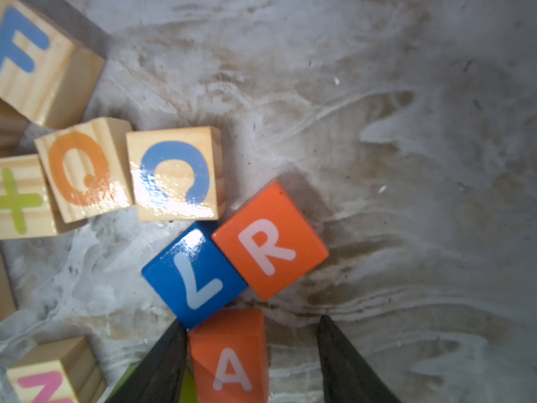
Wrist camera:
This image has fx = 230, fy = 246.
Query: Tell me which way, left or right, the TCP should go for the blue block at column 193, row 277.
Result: Left
